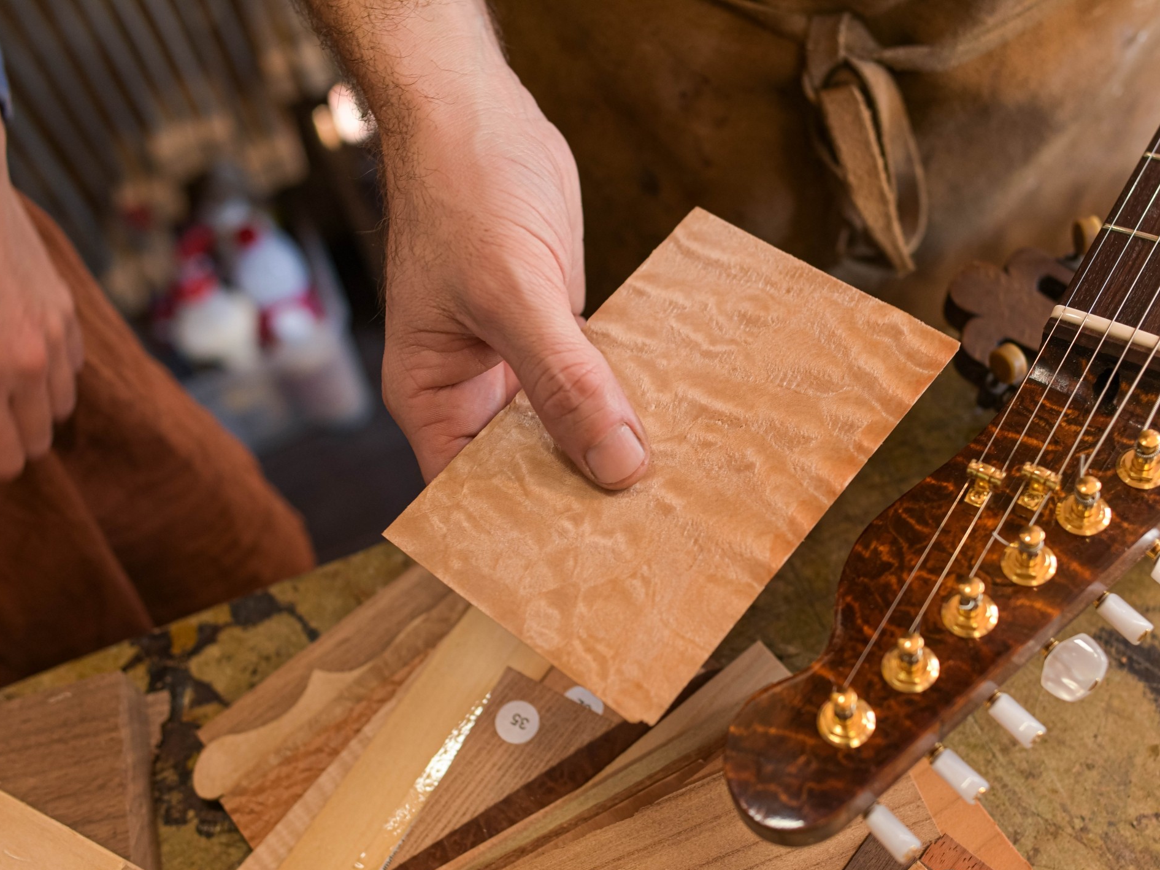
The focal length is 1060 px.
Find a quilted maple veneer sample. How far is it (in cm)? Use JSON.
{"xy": [714, 477], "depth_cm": 28.9}
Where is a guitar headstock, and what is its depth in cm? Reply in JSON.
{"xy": [973, 586], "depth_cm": 26.7}
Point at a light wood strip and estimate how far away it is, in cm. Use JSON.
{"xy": [387, 784], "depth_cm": 34.2}
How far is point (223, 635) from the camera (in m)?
0.406
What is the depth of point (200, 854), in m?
0.354
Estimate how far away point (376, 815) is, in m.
0.338
